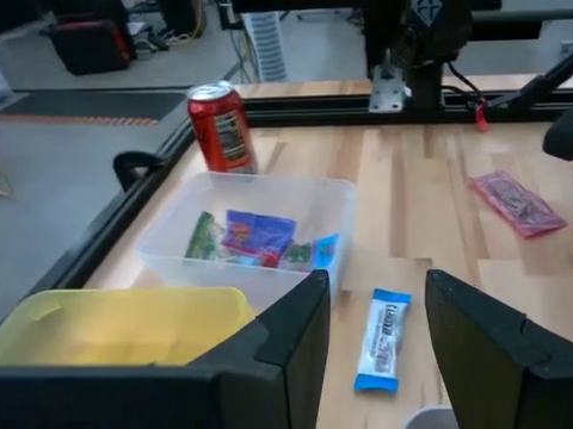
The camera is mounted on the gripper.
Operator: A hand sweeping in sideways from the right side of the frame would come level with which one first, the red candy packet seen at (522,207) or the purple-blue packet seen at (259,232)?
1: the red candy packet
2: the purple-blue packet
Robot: 1
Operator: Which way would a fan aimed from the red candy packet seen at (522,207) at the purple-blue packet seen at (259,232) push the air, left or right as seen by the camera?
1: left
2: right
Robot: 1
